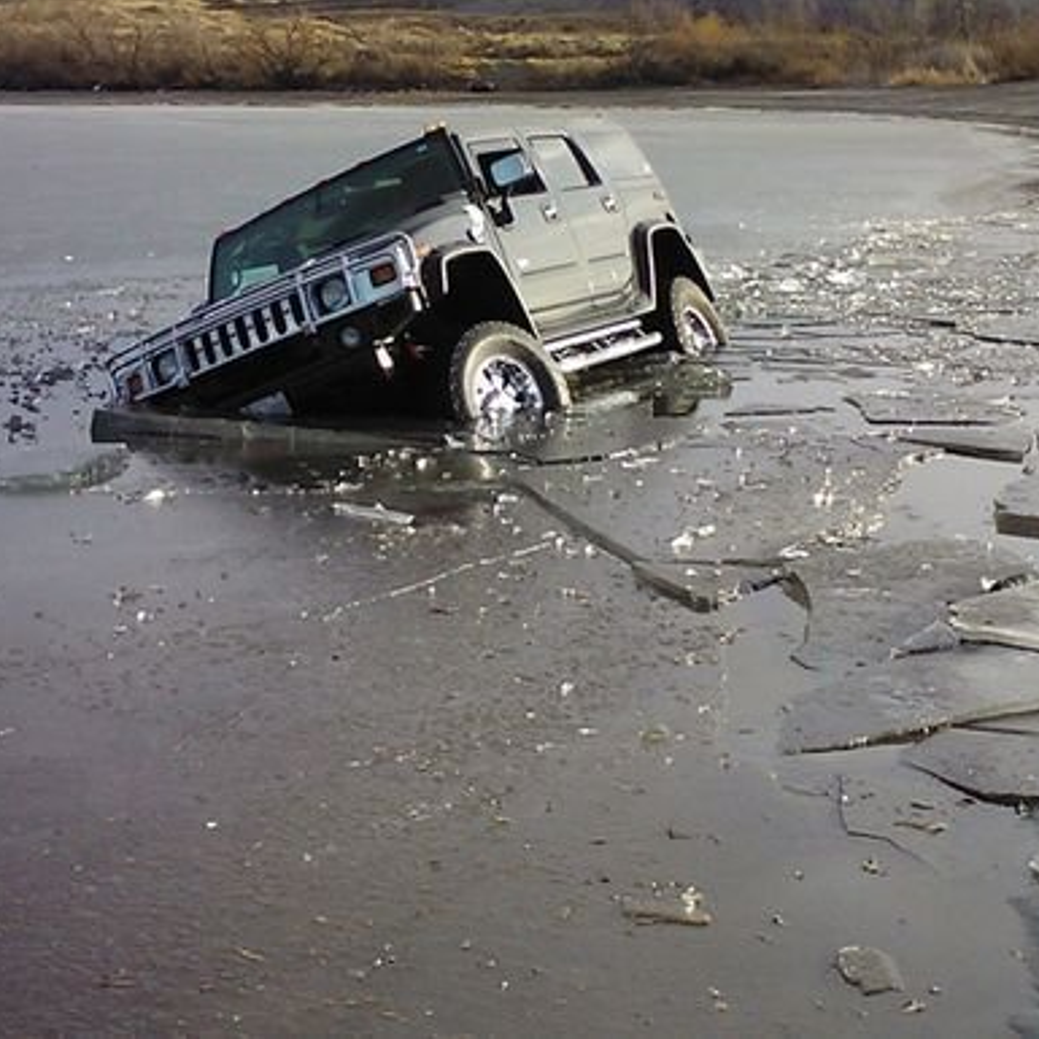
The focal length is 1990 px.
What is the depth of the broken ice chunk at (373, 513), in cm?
902.3
